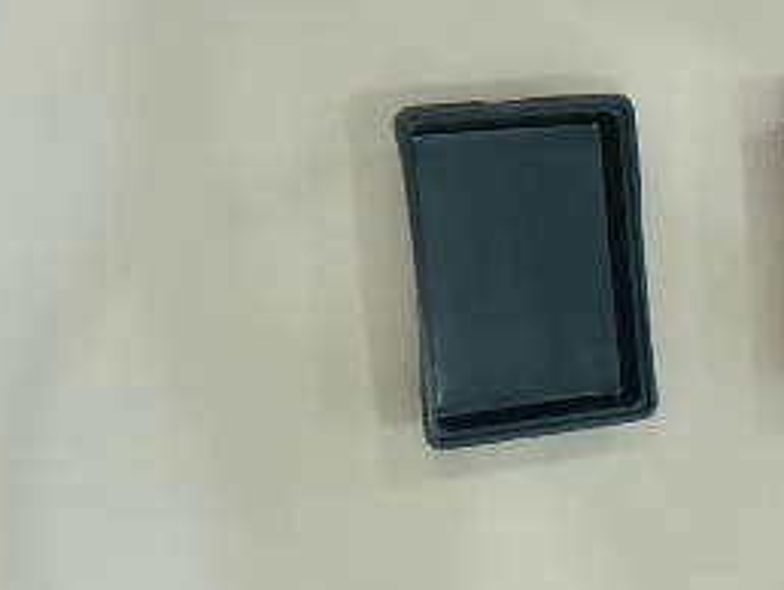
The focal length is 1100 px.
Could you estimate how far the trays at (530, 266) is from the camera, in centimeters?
63.9 cm
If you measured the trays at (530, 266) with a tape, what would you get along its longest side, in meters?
0.190 m
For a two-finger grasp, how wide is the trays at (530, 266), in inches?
5.1 in
